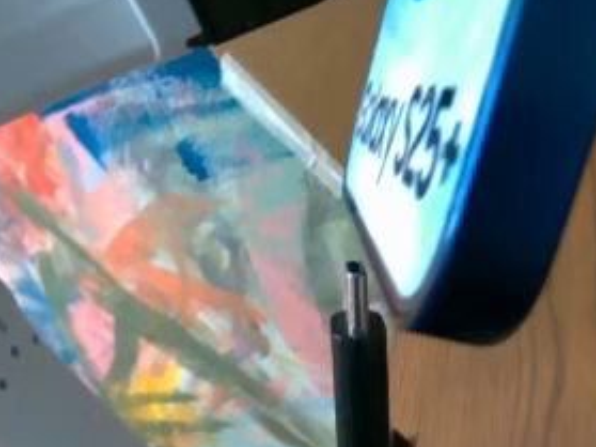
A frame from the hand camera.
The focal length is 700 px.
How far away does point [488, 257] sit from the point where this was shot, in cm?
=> 4.5 centimeters
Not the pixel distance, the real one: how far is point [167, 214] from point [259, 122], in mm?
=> 235 millimeters
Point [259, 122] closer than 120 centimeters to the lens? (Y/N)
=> Y
